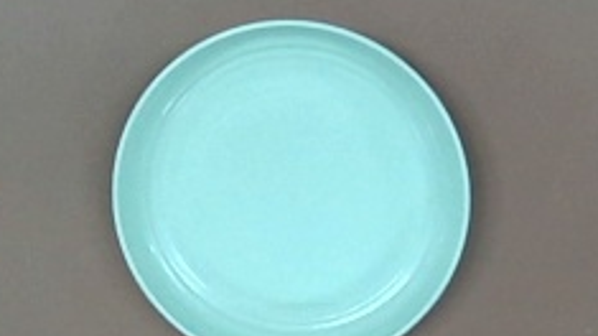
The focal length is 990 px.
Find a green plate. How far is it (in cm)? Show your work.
Pixel: (291, 197)
Edge pixels: (113, 196), (472, 196)
Size in the image = 472 - 113 = 359 px
Real size ≈ 19.9 cm
Depth = focal length · real size / size in the image = 990 · 19.9 / 359 = 54.9 cm
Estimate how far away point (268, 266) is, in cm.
57.3
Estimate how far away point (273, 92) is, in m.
0.548
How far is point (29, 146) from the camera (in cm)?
56.7
